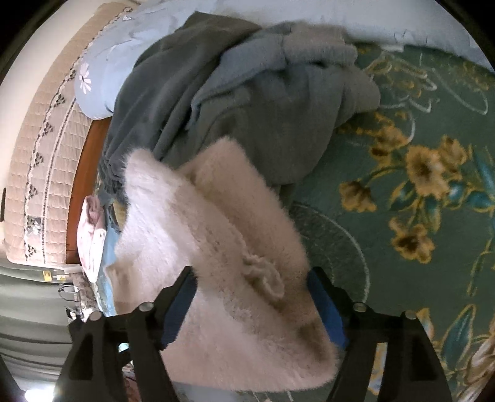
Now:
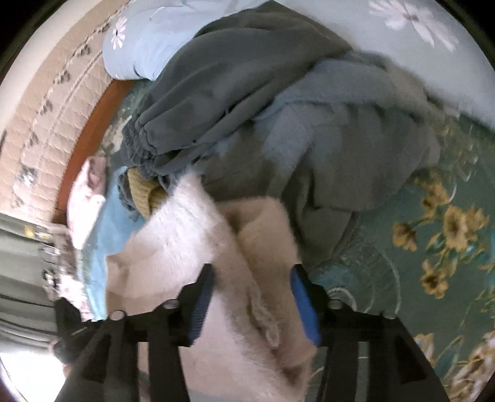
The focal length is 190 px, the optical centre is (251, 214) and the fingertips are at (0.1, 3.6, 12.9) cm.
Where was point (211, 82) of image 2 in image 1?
[146, 109]
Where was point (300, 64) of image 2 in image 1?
[203, 65]
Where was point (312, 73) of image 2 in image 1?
[217, 67]
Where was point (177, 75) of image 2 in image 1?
[122, 110]
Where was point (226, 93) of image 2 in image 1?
[155, 115]
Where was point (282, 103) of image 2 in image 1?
[194, 106]
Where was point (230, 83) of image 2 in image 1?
[157, 105]
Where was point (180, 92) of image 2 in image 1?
[126, 125]
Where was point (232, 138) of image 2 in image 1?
[171, 152]
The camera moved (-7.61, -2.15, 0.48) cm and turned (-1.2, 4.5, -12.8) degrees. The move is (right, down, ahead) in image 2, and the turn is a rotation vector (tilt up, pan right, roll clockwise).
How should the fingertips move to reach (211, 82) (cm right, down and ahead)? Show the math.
In image 1: (146, 109)
Lens distortion: too large to triangulate
Depth by eye ~ 18.0 cm
Right of the camera ~ -4.7 cm
Down from the camera ~ -15.6 cm
From the fingertips = (right, down, depth) - fingertips = (-4.7, -15.6, 18.0) - (0.1, 3.6, 12.9) = (-4.8, -19.2, 5.1) cm
Between the fingers? no
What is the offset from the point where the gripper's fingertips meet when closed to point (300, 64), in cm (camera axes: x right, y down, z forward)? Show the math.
In image 1: (203, 65)
Lens distortion: too large to triangulate
Depth by eye ~ 14.2 cm
Right of the camera ~ 5.0 cm
Down from the camera ~ -15.2 cm
From the fingertips = (right, down, depth) - fingertips = (5.0, -15.2, 14.2) - (0.1, 3.6, 12.9) = (4.9, -18.8, 1.3) cm
Between the fingers? no
